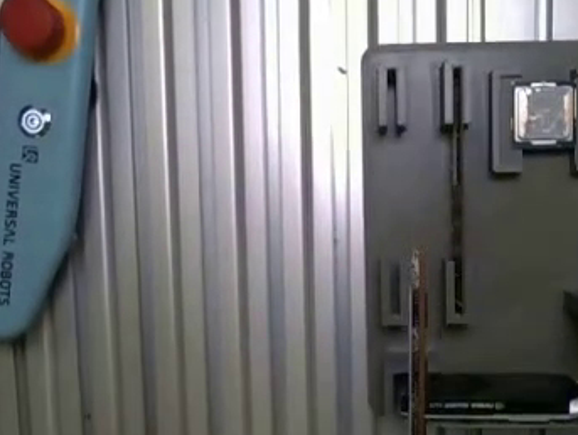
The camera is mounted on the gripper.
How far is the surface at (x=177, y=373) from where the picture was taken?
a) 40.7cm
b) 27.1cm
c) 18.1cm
a) 40.7cm
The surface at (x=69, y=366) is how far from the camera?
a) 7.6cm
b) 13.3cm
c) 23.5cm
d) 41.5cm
d) 41.5cm
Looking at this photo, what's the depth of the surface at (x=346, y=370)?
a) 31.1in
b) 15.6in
b) 15.6in
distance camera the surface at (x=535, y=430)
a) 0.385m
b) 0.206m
a) 0.385m
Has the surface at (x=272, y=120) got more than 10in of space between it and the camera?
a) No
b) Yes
b) Yes
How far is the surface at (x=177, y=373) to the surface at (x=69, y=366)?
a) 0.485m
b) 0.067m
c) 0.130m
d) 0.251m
b) 0.067m
